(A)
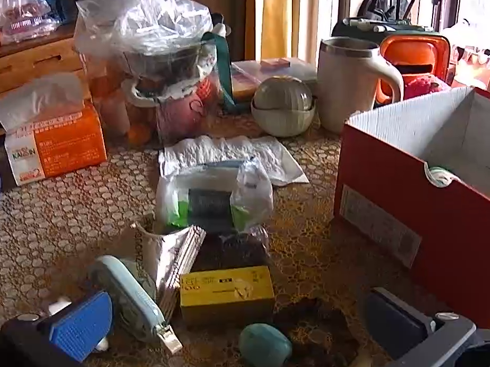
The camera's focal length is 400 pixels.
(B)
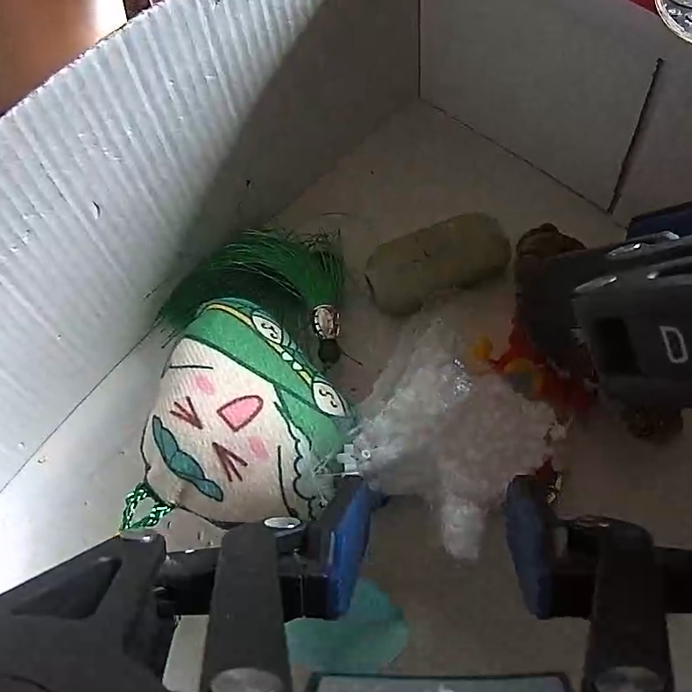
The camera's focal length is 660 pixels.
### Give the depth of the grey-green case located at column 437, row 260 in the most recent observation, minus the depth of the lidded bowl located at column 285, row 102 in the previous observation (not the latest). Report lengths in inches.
-11.5 inches

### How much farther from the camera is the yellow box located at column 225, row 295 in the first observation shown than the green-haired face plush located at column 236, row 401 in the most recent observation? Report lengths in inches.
4.6 inches

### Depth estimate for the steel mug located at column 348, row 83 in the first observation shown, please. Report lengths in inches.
20.4 inches

